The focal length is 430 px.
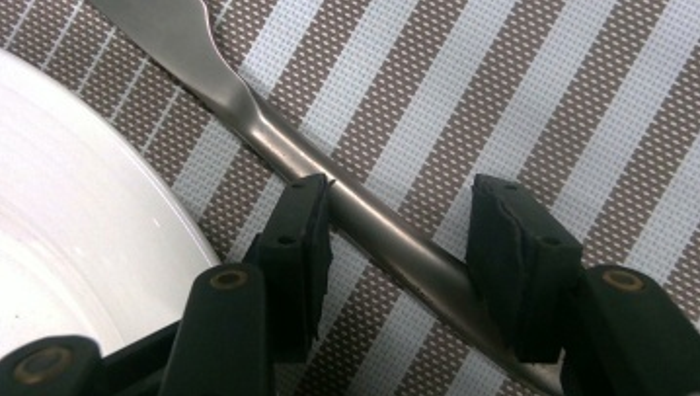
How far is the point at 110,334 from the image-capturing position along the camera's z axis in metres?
0.108

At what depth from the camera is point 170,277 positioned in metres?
0.080

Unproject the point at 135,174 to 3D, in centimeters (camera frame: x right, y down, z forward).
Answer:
(-4.0, -0.4, 8.1)

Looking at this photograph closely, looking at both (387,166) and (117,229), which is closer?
(117,229)

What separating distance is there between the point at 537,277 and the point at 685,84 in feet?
0.250

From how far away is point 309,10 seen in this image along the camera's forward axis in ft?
0.372

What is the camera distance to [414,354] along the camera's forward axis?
109 millimetres

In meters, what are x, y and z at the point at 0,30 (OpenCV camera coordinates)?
(-0.098, -0.047, 0.122)

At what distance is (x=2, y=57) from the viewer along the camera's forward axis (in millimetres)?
84

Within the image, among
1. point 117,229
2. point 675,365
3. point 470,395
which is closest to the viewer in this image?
point 675,365

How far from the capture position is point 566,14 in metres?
0.106

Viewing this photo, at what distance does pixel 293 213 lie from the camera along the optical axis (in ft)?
0.255

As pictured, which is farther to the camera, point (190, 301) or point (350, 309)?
point (350, 309)

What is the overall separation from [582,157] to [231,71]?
0.094m

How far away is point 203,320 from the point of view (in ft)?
0.184

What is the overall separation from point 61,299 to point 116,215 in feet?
0.151

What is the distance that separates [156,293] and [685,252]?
0.402ft

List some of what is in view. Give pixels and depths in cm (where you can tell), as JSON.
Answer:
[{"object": "white plate", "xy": [41, 250]}, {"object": "striped placemat", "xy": [578, 84], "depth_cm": 10.6}, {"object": "table knife", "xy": [275, 147], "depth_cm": 11.1}]
